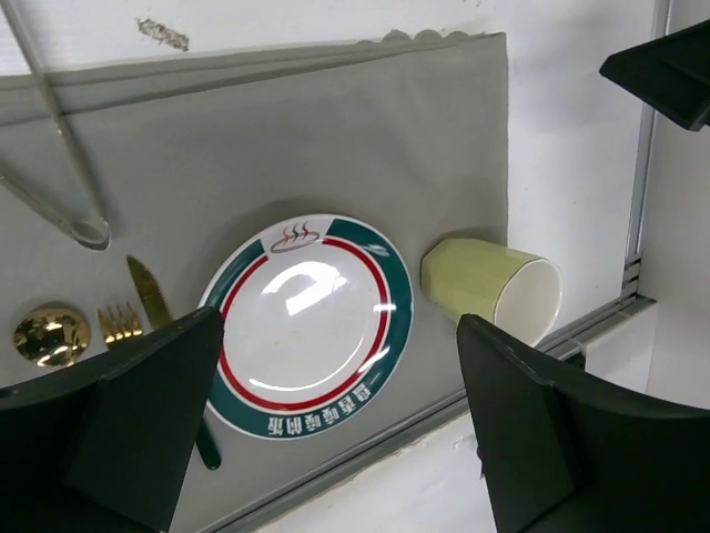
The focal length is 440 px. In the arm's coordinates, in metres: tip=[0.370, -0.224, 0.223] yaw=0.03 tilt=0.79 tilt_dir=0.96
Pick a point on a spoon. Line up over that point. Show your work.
Spoon: pixel (52, 335)
Spot straight below the gripper: (206, 227)
Gap right in the picture ~ -0.104 m
Gap up in the picture ~ -0.061 m
Picture right, in the arm's axes = (cos(yaw), sin(yaw)) = (cos(0.03), sin(0.03)) = (1.000, 0.030)
Picture up, in the arm's axes = (-sin(yaw), cos(yaw)) = (-0.030, 1.000)
Move = gap right * picture right + gap up * picture up = -0.104 * (1.000, 0.030) + (-0.061) * (-0.030, 1.000) = (-0.102, -0.064) m
Goal = tip + move = (0.370, -0.224) + (-0.102, -0.064) = (0.268, -0.288) m
Distance to move = sqrt((-0.102)**2 + (-0.064)**2) = 0.120 m
Lined up before the move (within 0.02 m)? 0.120 >= 0.02, so no
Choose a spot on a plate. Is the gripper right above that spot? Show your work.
Plate: pixel (312, 297)
Spot straight below the gripper: (206, 227)
Gap right in the picture ~ 0.082 m
Gap up in the picture ~ -0.067 m
Picture right, in the arm's axes = (cos(yaw), sin(yaw)) = (cos(0.03), sin(0.03)) = (1.000, 0.030)
Picture up, in the arm's axes = (-sin(yaw), cos(yaw)) = (-0.030, 1.000)
Move = gap right * picture right + gap up * picture up = 0.082 * (1.000, 0.030) + (-0.067) * (-0.030, 1.000) = (0.084, -0.065) m
Goal = tip + move = (0.370, -0.224) + (0.084, -0.065) = (0.454, -0.289) m
Distance to move = sqrt(0.084**2 + (-0.065)**2) = 0.106 m
Lined up (within 0.02 m)? 0.106 >= 0.02, so no
